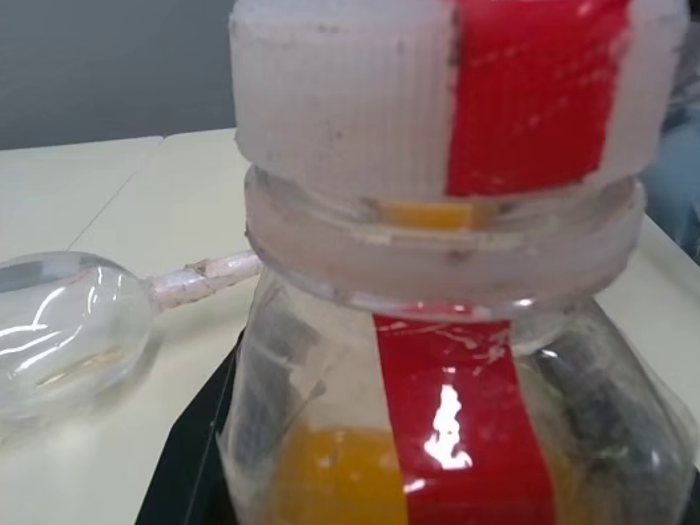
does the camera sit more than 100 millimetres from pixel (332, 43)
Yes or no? No.
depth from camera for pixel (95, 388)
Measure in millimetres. 218 millimetres.
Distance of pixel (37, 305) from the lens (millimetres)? 202 millimetres.
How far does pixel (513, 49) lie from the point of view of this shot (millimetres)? 54 millimetres.
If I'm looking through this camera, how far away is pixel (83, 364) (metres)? 0.210 metres.
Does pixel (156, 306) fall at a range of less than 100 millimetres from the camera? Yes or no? No.
